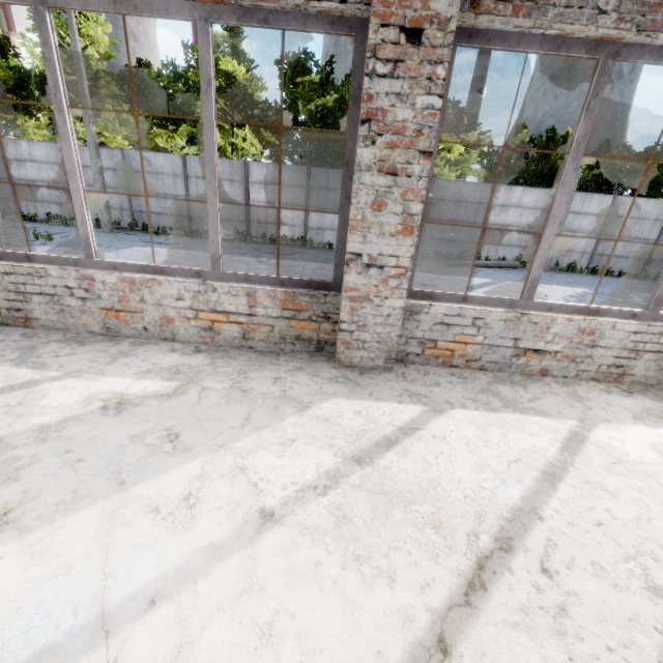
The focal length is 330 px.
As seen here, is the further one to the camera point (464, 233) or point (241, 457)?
point (464, 233)

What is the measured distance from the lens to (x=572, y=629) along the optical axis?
4.77 feet

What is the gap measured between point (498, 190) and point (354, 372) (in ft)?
55.2

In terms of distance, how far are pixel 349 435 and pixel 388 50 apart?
2.82m

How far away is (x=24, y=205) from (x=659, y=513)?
24900 mm

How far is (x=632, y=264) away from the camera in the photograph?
1736cm

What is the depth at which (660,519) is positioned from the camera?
2.02 meters

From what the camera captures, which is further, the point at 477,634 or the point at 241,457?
the point at 241,457

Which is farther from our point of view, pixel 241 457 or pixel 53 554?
pixel 241 457

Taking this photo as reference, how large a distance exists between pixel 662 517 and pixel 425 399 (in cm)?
162

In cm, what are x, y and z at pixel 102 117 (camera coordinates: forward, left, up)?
(1898, 1314, 1225)

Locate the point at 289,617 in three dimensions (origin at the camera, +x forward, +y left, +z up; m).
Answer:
(1.40, 0.18, -1.21)

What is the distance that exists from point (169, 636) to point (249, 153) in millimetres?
21539

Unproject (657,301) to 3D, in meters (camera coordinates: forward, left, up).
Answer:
(3.35, -3.29, 0.30)

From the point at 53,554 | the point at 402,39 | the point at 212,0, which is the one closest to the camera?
the point at 53,554

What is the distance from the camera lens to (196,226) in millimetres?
16625

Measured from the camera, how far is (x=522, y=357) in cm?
352

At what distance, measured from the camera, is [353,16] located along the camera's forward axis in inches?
100

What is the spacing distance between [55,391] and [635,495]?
4.28 meters

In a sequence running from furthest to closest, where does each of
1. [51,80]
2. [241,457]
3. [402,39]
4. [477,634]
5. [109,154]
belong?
1. [109,154]
2. [51,80]
3. [402,39]
4. [241,457]
5. [477,634]

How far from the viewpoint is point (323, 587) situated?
4.98ft

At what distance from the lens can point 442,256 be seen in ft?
54.9

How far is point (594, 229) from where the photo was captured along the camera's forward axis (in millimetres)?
16750
